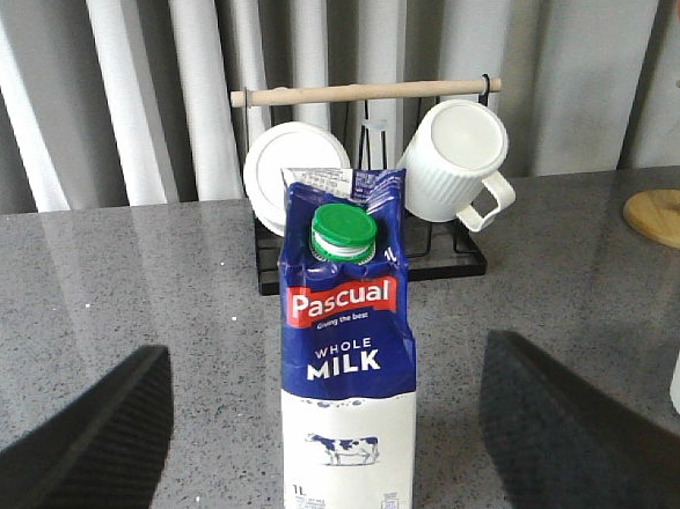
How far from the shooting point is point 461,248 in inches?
23.00

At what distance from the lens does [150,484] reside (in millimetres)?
98

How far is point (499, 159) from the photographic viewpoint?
46.2 cm

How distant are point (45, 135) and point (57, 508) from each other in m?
0.646

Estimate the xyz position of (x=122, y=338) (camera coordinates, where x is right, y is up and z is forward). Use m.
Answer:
(-0.184, -0.071, 0.487)

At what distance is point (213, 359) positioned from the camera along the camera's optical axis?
0.463 metres

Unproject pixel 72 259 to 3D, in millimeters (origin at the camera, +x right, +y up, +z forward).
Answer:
(-275, -5, 590)

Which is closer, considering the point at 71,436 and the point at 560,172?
the point at 71,436

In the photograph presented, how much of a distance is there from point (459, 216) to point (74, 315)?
14.16 inches

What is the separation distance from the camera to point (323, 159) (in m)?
0.441

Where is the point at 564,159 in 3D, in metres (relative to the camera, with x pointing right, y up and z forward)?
(0.295, 0.126, 0.745)

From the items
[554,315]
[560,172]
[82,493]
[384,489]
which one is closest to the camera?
[82,493]

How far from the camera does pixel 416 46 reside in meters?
0.660

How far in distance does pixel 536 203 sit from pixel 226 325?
0.398m

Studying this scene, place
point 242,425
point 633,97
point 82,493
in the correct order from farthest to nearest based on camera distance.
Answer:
point 633,97
point 242,425
point 82,493

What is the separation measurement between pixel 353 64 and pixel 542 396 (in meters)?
0.608

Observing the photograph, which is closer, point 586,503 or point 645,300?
point 586,503

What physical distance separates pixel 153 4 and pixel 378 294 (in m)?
0.482

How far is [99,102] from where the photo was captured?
65.0 centimetres

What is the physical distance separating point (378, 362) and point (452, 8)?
19.23 inches

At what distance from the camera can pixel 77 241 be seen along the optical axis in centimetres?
62.1

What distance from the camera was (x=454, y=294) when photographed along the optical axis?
0.531m

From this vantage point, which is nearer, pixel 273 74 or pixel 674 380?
pixel 674 380
